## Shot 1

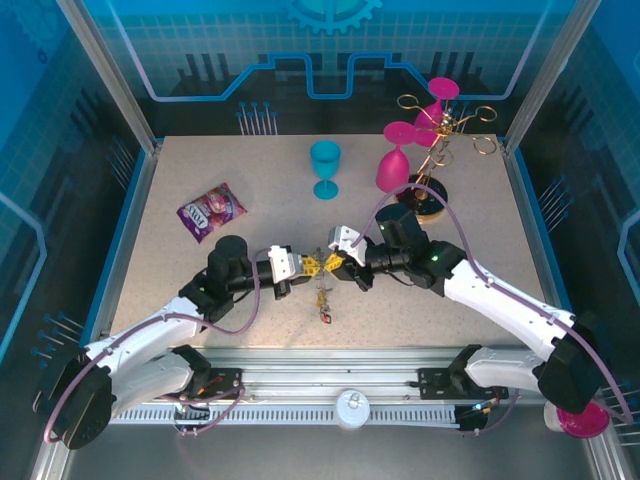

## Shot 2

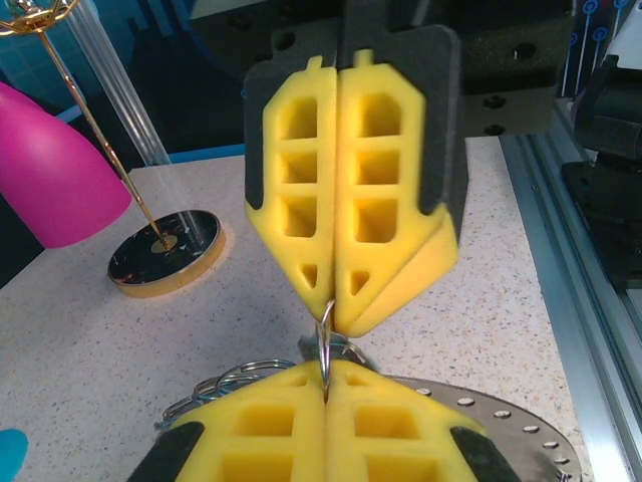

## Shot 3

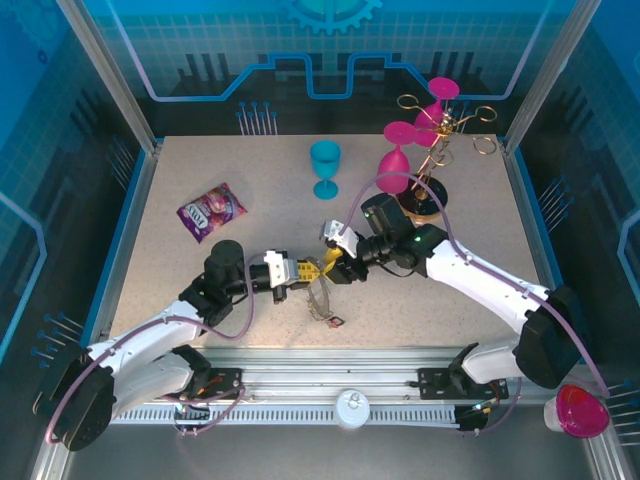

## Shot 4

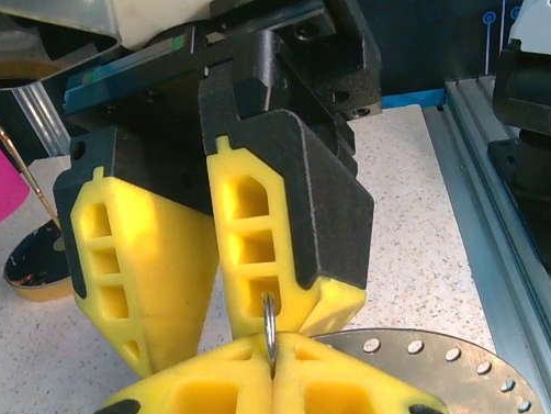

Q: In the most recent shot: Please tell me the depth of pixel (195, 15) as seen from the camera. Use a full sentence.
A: Pixel (195, 15) lies at roughly 10.9 centimetres from the camera.
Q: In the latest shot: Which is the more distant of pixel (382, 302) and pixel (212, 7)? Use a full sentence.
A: Given pixel (382, 302) and pixel (212, 7), the farther one from the lens is pixel (382, 302).
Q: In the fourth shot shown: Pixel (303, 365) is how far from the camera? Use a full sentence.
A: The depth of pixel (303, 365) is 7.7 centimetres.
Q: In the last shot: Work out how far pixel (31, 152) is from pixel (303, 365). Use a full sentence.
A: A string stretched from pixel (31, 152) to pixel (303, 365) would measure 87.6 centimetres.
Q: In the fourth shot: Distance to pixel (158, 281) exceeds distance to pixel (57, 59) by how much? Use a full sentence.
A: Behind pixel (57, 59), at a greater camera distance, sits pixel (158, 281), by 2.6 centimetres.
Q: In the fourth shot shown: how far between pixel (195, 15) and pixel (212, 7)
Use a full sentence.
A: The direct distance between pixel (195, 15) and pixel (212, 7) works out to 0.6 centimetres.
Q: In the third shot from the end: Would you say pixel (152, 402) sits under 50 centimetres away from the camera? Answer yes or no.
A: yes
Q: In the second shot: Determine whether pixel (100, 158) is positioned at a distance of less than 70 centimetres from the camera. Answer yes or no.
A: yes
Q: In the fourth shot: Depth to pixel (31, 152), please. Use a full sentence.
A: The camera sees pixel (31, 152) at a depth of 80.2 centimetres.
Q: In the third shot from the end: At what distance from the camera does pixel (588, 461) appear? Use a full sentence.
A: The range from the camera to pixel (588, 461) is 23.9 centimetres.
